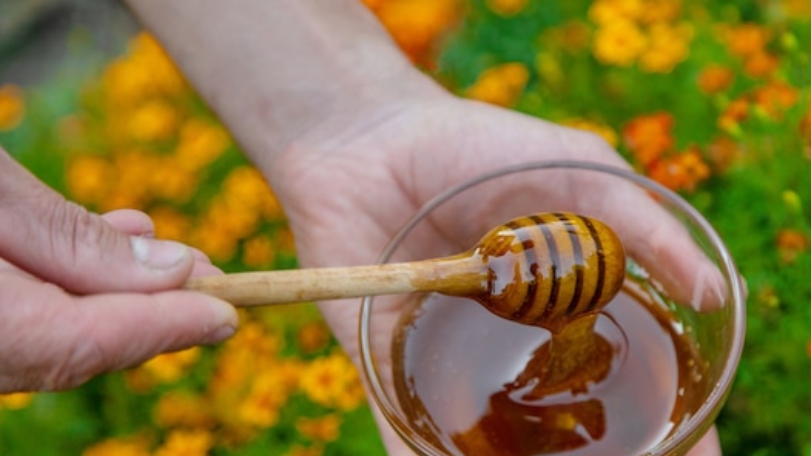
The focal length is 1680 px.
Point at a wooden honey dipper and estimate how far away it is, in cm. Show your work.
Location: (484, 274)
Edge pixels: (185, 287), (623, 262)
Span in pixels = √((623 − 185)² + (287 − 262)²) = 439 px
Actual span ≈ 11.3 cm
Distance = focal length × actual span / span in pixels = 1680 × 11.3 / 439 = 43.2 cm
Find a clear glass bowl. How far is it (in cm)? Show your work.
Location: (652, 274)
Edge pixels: (366, 382), (739, 278)
Span in pixels = √((739 − 366)² + (382 − 278)²) = 387 px
Actual span ≈ 11.3 cm
Distance = focal length × actual span / span in pixels = 1680 × 11.3 / 387 = 49.1 cm
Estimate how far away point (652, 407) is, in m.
0.474
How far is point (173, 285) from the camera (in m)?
0.423
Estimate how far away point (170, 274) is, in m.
0.423
